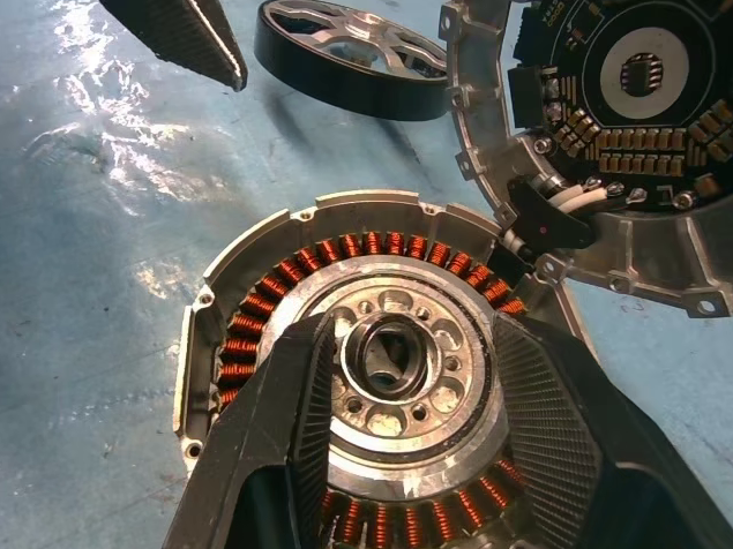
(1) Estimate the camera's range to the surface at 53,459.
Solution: The depth is 11.5 centimeters.
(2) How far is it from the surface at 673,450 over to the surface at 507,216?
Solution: They're about 6.8 centimeters apart.
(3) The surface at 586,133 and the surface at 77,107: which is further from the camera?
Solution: It would be the surface at 77,107.
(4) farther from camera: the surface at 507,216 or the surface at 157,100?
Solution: I'd go with the surface at 157,100.
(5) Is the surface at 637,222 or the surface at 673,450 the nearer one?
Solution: The surface at 673,450 is in front.
